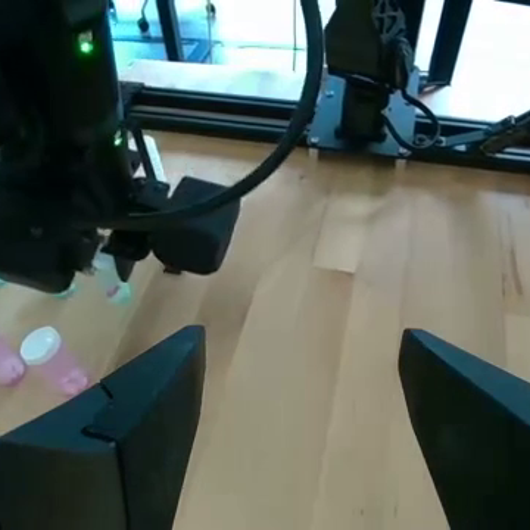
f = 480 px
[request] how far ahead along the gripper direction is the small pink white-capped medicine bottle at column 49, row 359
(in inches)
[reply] 7
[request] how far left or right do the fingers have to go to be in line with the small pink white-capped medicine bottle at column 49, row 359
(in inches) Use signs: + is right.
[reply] -6
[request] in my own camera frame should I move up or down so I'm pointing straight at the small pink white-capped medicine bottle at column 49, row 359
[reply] down
